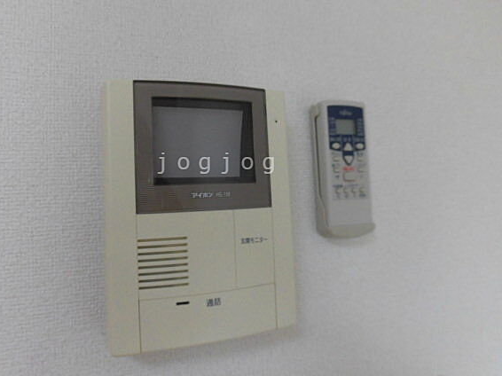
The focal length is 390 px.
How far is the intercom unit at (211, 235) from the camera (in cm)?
35.8
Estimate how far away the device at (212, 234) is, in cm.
35.8
